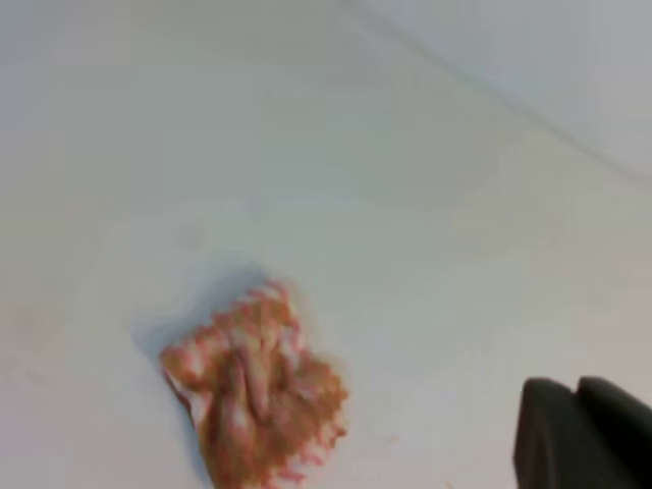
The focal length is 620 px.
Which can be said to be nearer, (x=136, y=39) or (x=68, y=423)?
(x=68, y=423)

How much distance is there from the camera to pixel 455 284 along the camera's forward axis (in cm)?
43.2

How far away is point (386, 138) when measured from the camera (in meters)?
0.462

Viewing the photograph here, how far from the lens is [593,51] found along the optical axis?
0.440 metres

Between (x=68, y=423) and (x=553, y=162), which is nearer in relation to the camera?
(x=68, y=423)

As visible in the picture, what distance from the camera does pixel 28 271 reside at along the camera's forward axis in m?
0.370

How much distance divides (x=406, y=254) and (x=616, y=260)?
0.548 ft

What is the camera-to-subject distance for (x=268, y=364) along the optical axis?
373mm

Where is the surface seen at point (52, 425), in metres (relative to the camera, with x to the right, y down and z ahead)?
(-0.145, 0.090, 0.345)

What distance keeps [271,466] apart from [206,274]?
0.407ft

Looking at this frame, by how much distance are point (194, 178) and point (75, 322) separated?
0.119m

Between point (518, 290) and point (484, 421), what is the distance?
0.098m

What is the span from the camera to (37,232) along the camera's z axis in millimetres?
379

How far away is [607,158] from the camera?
501 millimetres

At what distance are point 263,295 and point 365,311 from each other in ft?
0.237

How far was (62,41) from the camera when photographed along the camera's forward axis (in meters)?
0.427

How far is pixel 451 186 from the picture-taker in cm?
46.0

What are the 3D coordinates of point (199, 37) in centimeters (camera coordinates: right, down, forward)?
(-8.4, -16.4, 45.3)

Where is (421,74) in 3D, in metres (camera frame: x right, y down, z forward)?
(0.084, -0.148, 0.492)

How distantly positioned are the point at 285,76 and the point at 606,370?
12.21 inches
